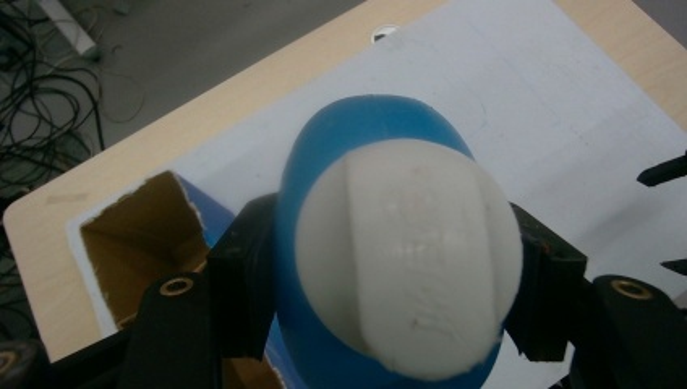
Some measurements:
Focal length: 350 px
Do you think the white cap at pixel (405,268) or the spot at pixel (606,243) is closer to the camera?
white cap at pixel (405,268)

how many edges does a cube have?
12 edges

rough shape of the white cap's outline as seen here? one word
Round

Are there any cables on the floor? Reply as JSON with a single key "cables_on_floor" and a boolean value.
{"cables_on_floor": true}

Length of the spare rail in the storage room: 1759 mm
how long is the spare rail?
1759 mm

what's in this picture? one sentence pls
A black gripper is holding a blue container with a white cap above a table with a white sheet and an open cardboard box, with tangled cables on the floor nearby.

